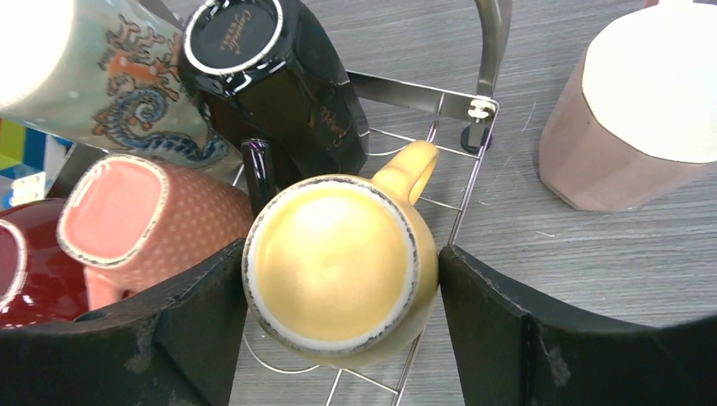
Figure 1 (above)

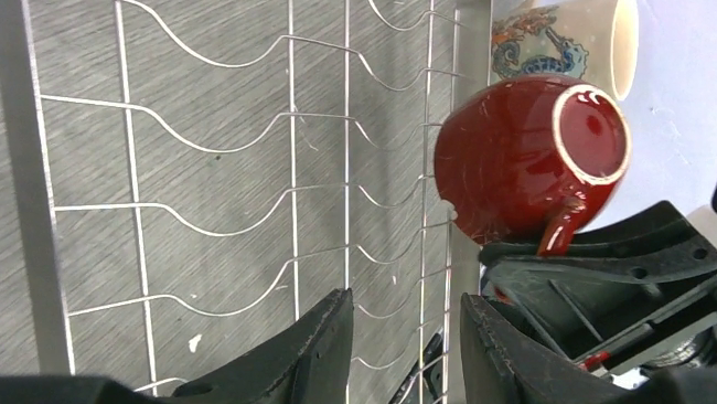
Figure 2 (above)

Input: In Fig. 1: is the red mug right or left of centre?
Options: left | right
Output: left
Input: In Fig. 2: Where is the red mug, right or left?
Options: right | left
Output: right
